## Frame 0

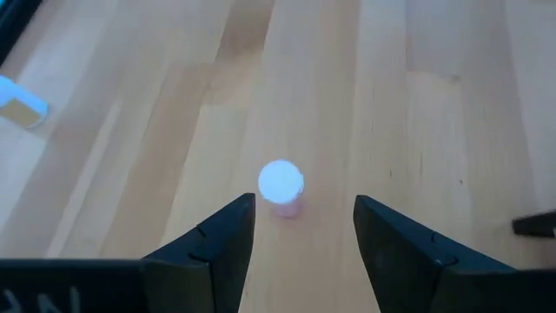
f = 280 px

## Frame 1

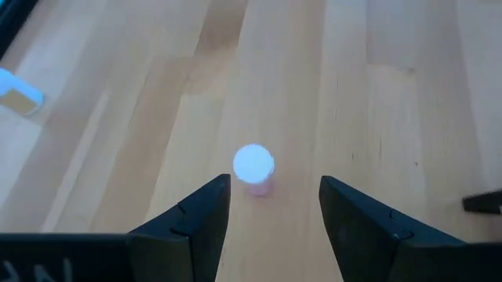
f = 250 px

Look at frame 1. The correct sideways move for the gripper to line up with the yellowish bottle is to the left.
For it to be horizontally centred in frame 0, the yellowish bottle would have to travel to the right.
